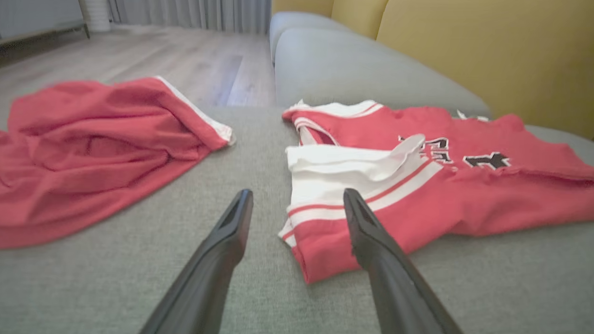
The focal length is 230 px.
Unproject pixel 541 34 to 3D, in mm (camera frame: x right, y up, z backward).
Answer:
(614, 336, -559)

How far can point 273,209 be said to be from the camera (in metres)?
0.18

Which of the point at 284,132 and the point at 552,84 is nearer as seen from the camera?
the point at 284,132

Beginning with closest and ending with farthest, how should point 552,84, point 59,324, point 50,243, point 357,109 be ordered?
point 59,324
point 50,243
point 357,109
point 552,84

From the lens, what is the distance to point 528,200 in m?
0.19

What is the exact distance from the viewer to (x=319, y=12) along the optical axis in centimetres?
236.1

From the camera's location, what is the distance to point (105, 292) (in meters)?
0.12

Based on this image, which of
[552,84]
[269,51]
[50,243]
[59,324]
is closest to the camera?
[59,324]

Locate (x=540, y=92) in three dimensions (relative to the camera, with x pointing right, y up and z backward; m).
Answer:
(0.620, 0.190, -0.568)

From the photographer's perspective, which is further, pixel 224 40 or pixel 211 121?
pixel 224 40

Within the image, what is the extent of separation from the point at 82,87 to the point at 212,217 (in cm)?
23.6

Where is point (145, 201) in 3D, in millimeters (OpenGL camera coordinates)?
(-115, -26, -174)

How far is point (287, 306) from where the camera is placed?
0.13 meters

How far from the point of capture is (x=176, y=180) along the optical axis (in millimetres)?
196

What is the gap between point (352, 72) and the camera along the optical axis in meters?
0.63

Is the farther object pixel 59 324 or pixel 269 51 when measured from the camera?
pixel 269 51

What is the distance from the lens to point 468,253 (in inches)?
6.45

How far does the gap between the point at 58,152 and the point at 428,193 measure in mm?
279

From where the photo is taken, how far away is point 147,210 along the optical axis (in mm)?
167

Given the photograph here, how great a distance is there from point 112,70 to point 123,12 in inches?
81.89

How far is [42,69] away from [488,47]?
2333 millimetres

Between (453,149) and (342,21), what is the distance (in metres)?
2.15

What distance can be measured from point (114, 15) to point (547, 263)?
4096 mm
